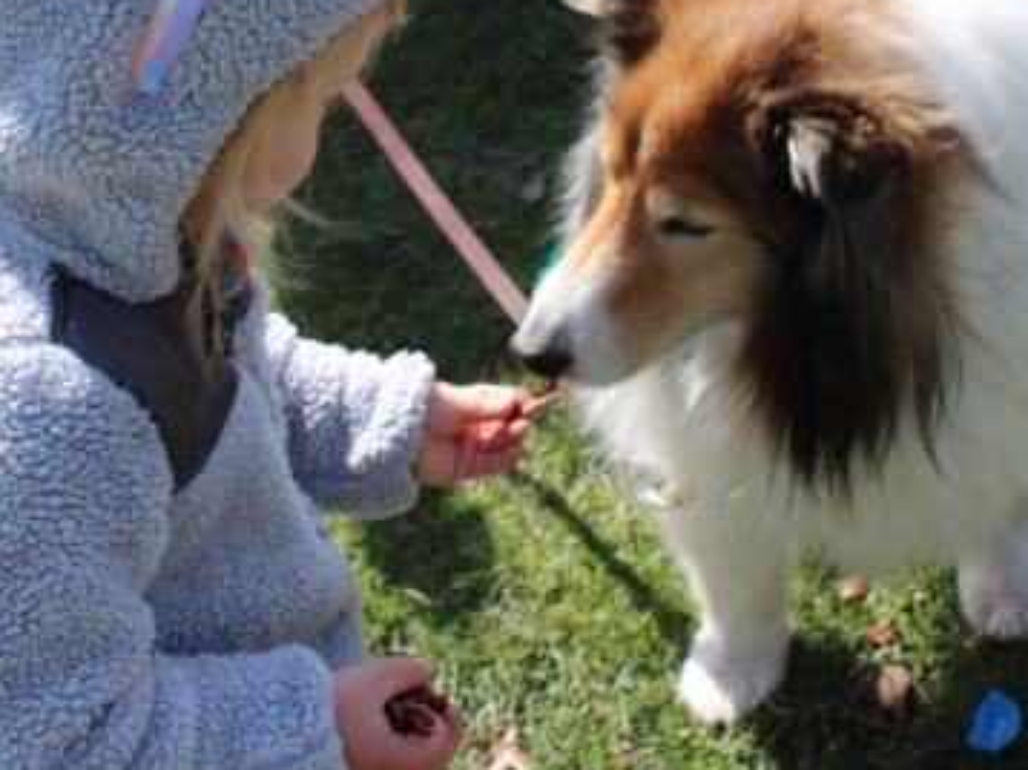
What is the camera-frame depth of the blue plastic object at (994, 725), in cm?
284.6
